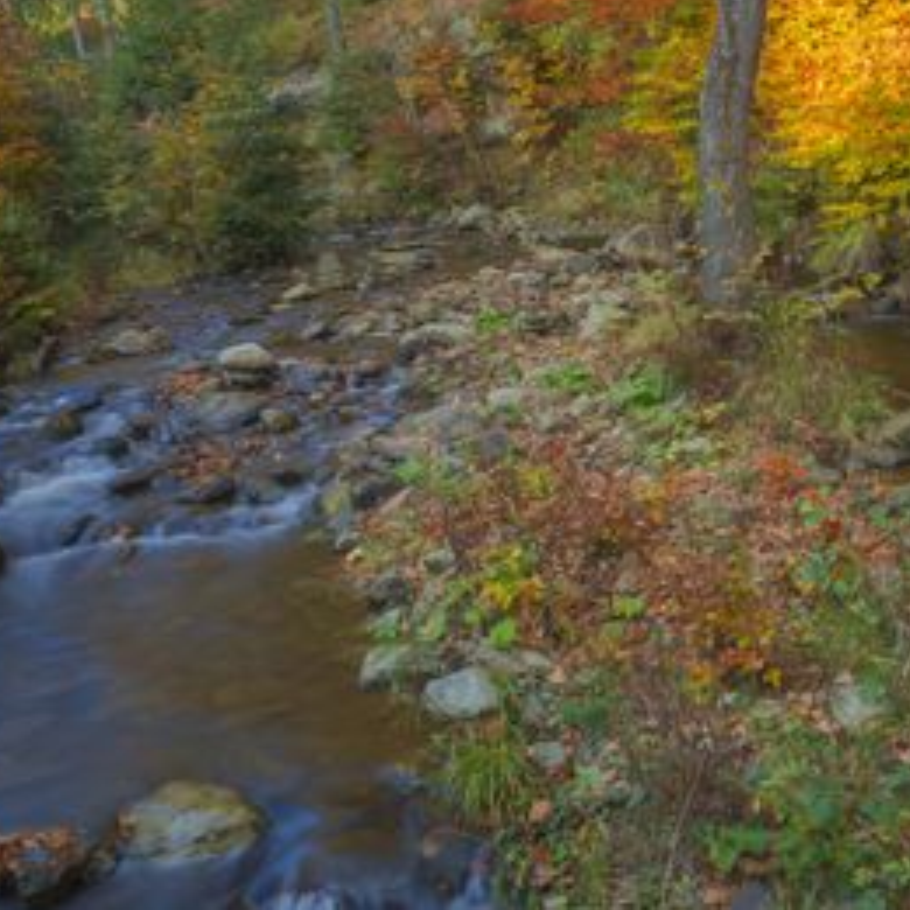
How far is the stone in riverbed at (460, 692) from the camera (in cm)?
509.0
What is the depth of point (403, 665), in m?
5.559
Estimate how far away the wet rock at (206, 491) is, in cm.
809.0
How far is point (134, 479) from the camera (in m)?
8.457
